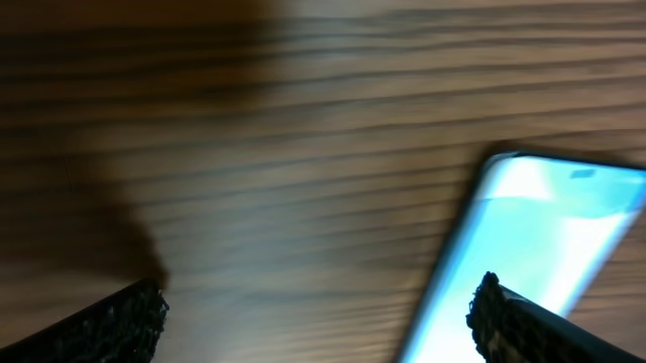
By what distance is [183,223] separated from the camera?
9.5 cm

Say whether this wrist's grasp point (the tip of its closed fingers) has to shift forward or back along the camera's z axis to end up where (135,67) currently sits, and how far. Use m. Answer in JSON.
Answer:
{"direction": "back", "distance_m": 0.021}

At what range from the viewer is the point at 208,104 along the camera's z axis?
0.269 ft

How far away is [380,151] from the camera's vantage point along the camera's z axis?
99 millimetres

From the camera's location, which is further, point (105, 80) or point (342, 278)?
point (342, 278)

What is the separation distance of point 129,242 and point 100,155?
0.089 feet

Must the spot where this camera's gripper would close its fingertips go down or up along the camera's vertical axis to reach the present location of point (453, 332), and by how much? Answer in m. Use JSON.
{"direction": "down", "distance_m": 0.030}

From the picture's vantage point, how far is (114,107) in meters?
0.077

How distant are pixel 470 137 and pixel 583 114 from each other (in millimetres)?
43

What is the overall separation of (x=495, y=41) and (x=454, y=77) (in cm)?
1.4

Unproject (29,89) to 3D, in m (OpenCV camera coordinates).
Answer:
(-0.065, -0.021, 0.072)

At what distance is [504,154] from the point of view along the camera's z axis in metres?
0.109

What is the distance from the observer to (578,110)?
10.8cm

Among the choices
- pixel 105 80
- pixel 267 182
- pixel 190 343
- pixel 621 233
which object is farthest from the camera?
pixel 621 233

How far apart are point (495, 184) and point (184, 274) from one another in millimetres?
104

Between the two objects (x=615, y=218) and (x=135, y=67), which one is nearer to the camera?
(x=135, y=67)

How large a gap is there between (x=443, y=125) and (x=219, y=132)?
0.065 meters

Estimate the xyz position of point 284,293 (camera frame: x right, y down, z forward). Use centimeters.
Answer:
(-1.4, 4.0, 11.6)

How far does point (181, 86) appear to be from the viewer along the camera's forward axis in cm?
7.9

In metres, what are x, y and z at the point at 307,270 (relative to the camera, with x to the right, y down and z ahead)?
(-0.006, 0.031, 0.114)

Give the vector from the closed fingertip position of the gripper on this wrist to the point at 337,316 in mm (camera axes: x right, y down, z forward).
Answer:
(6, 18, 32)

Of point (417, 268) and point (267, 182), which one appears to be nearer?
point (267, 182)

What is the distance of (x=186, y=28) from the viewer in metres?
0.073

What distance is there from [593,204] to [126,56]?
15.4cm

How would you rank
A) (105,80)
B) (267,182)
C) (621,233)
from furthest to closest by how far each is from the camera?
(621,233) → (267,182) → (105,80)

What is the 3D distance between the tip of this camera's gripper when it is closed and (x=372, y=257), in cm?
3.0

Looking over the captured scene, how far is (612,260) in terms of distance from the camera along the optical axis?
0.152m
